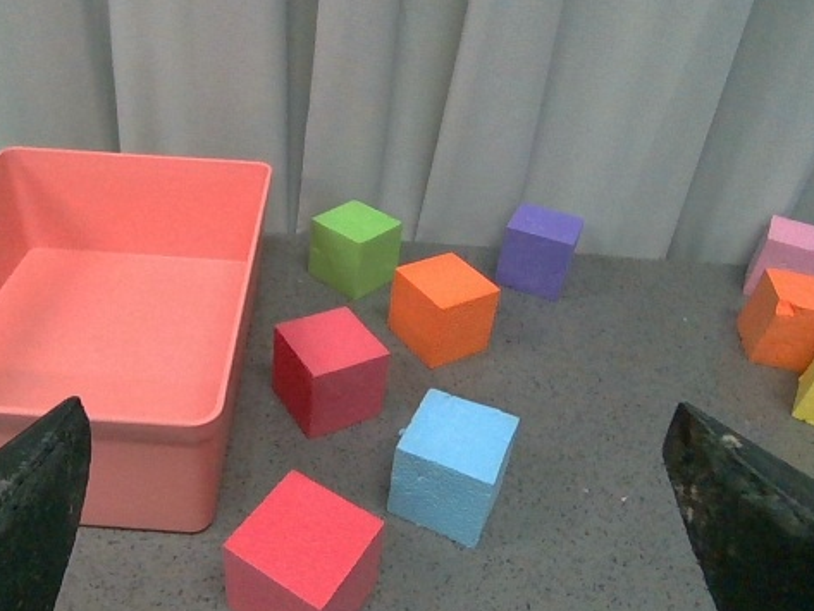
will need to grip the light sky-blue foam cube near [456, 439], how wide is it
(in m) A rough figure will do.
about 0.06 m
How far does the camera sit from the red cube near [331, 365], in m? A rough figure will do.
about 0.45 m
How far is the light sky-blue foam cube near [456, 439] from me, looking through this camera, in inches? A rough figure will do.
about 16 in
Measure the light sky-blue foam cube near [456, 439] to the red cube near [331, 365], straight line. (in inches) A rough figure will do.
about 4 in
